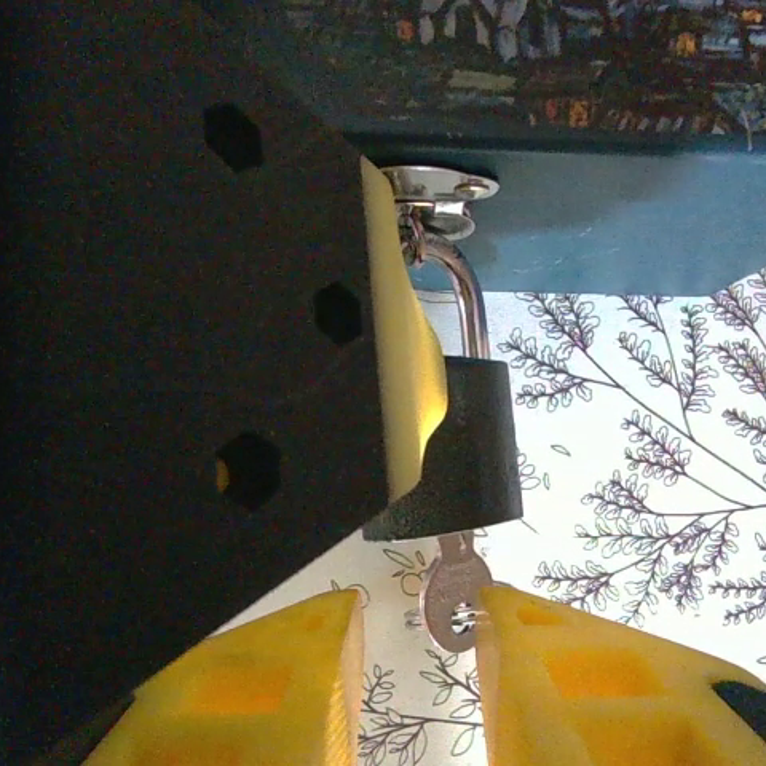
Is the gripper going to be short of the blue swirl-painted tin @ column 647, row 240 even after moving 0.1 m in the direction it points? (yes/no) no
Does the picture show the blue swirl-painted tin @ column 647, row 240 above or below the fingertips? above
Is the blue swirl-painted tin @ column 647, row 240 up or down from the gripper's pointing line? up
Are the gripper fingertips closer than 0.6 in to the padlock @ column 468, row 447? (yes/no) no
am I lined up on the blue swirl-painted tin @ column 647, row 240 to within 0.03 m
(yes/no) no
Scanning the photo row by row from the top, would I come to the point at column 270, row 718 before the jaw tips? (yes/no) no
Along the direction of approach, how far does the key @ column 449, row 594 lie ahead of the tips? 12 mm
